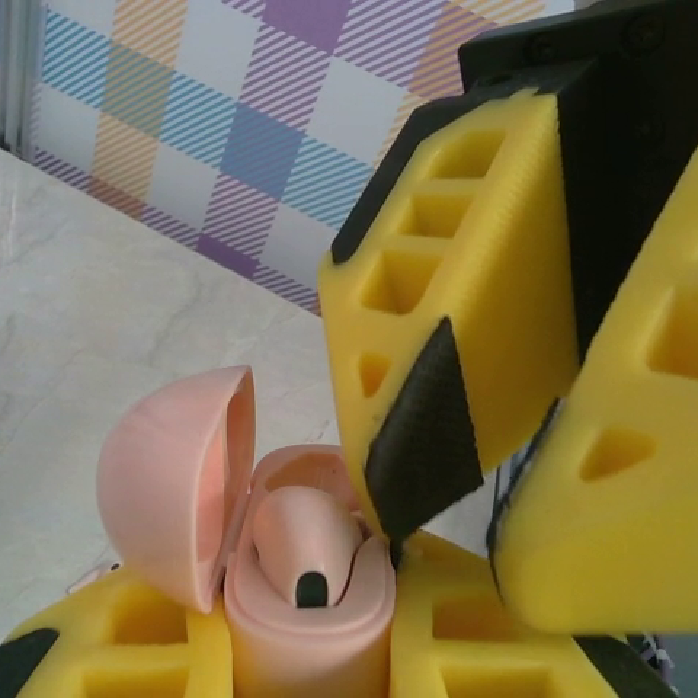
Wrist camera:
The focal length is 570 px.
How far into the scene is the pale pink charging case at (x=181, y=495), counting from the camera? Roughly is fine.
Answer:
59 mm, roughly.
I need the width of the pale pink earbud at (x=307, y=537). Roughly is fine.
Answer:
I'd put it at 12 mm.
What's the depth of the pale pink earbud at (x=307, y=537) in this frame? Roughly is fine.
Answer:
Close to 64 mm.
